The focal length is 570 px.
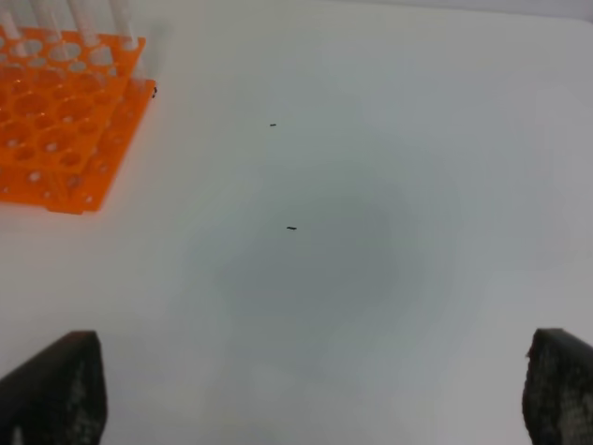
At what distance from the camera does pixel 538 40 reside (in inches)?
25.37

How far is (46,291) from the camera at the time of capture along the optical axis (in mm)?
433

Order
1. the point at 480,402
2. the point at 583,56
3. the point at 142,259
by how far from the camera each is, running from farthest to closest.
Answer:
the point at 583,56 > the point at 142,259 > the point at 480,402

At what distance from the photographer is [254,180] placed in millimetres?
507

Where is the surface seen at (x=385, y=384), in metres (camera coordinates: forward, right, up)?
(0.389, 0.060, -0.110)

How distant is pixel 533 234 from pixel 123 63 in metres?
0.380

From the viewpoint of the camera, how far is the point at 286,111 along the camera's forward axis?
0.566m

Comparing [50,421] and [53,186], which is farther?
[53,186]

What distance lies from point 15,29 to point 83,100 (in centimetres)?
7.5

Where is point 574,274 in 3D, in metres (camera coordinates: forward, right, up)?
(0.447, 0.216, -0.041)

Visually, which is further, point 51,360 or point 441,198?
point 441,198

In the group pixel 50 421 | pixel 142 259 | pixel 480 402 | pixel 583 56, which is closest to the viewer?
pixel 50 421

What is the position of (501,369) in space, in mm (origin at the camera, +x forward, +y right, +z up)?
(397, 142, -102)

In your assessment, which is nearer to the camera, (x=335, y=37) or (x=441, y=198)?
(x=441, y=198)

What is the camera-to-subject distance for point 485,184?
50.6 centimetres

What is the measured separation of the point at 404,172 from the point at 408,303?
13.6 centimetres

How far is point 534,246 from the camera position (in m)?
0.463

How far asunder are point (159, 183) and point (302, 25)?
277 mm

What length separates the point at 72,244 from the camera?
0.462 m

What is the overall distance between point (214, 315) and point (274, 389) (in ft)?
0.240

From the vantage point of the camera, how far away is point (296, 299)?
430 millimetres

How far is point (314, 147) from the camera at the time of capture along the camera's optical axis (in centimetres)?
53.4

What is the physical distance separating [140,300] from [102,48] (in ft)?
0.750
